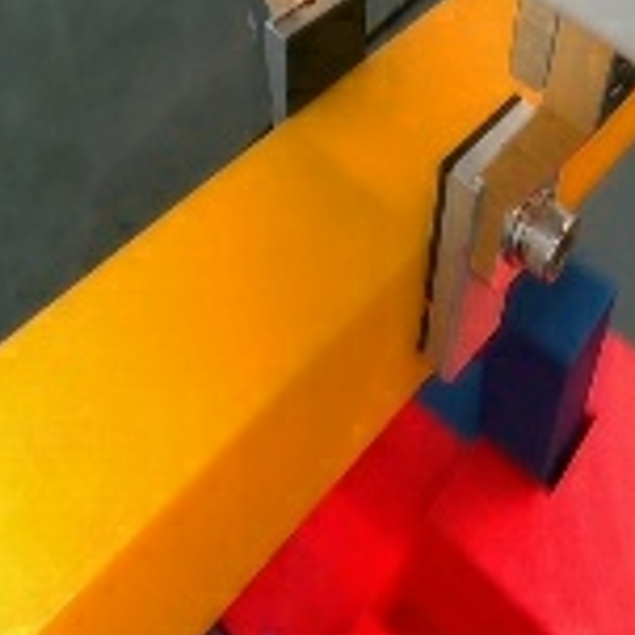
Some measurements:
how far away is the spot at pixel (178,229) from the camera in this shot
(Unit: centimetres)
approx. 13.1 centimetres
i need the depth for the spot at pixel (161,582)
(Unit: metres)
approx. 0.108 metres
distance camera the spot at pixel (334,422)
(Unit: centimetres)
approx. 12.9 centimetres
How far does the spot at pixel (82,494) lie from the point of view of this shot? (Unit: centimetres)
approx. 10.2 centimetres
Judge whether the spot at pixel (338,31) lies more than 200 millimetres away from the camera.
no
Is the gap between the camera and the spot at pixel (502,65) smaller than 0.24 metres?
yes
